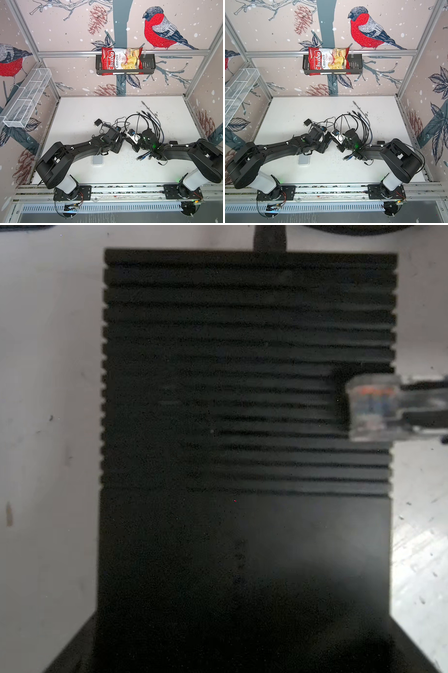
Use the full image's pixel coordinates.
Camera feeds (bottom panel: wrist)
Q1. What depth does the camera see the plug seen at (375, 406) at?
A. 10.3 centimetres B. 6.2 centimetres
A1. B

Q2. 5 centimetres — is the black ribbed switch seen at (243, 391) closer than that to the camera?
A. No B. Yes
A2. A

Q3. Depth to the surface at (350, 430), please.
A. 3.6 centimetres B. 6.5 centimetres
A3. B

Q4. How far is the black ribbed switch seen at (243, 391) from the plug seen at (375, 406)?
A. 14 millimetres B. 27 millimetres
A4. B

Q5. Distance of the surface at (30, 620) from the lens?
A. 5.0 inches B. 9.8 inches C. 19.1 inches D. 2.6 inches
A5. A

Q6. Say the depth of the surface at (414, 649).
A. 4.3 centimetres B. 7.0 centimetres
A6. B

